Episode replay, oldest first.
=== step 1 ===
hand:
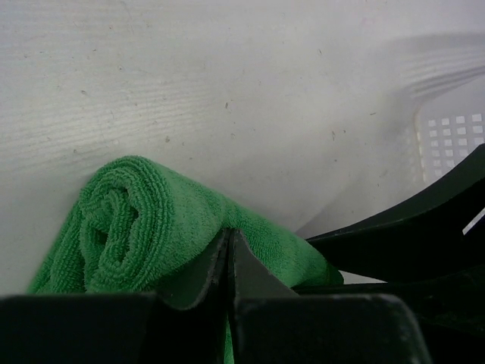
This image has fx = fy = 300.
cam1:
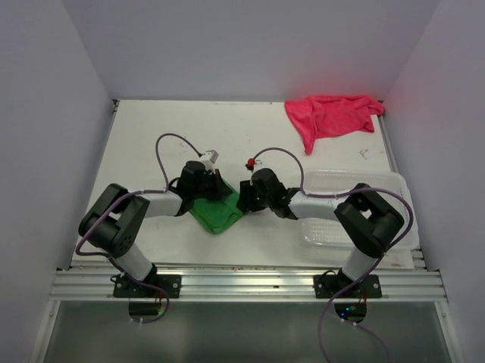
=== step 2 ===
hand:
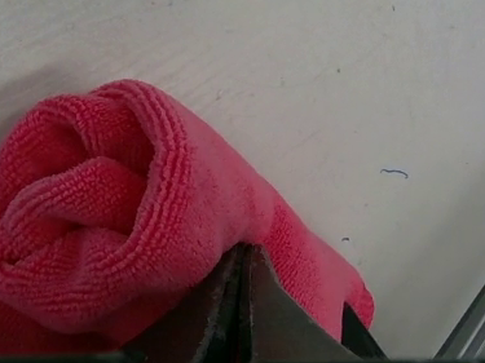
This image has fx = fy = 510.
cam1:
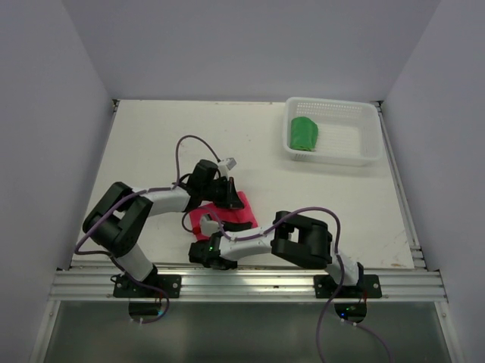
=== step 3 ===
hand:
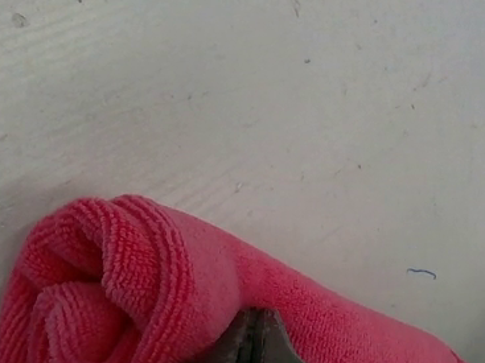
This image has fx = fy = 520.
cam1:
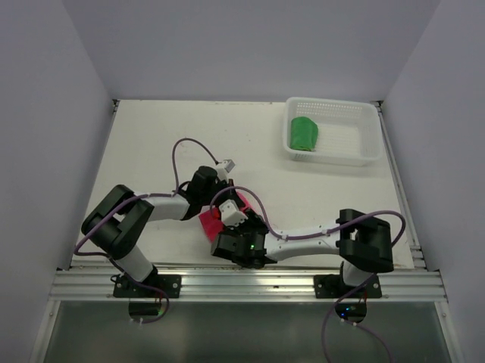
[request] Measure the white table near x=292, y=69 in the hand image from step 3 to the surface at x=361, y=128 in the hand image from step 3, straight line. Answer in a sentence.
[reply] As the crow flies, the white table near x=292, y=69 in the hand image from step 3 to the surface at x=361, y=128 in the hand image from step 3 is 42 millimeters.
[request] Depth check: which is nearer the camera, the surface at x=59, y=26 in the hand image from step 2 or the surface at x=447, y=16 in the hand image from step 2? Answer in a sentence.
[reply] In the comparison between the surface at x=59, y=26 in the hand image from step 2 and the surface at x=447, y=16 in the hand image from step 2, the closer to the camera is the surface at x=59, y=26 in the hand image from step 2.
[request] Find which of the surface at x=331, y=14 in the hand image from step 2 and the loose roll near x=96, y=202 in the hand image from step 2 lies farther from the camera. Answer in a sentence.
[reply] Between the surface at x=331, y=14 in the hand image from step 2 and the loose roll near x=96, y=202 in the hand image from step 2, the one lying at greater depth is the surface at x=331, y=14 in the hand image from step 2.
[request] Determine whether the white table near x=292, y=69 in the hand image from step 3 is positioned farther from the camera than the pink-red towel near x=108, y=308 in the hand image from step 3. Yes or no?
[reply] yes
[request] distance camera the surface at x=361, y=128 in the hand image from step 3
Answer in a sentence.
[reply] Seen from the camera, the surface at x=361, y=128 in the hand image from step 3 lies at a depth of 214 millimeters.
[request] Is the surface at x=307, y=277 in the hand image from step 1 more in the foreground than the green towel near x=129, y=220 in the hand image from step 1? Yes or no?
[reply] no
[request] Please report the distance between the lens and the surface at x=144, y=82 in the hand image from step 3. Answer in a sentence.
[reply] By my estimate, the surface at x=144, y=82 in the hand image from step 3 is 160 millimeters from the camera.
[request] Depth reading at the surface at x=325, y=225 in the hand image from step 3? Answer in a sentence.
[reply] The surface at x=325, y=225 in the hand image from step 3 sits 201 millimeters from the camera.
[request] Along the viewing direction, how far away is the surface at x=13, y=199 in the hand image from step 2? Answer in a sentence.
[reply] The surface at x=13, y=199 in the hand image from step 2 appears at a camera distance of 116 millimeters.
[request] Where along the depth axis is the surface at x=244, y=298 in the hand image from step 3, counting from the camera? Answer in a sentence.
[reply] From the lens, the surface at x=244, y=298 in the hand image from step 3 is about 139 millimeters away.
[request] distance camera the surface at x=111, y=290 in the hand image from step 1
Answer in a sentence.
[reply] The surface at x=111, y=290 in the hand image from step 1 appears at a camera distance of 109 millimeters.
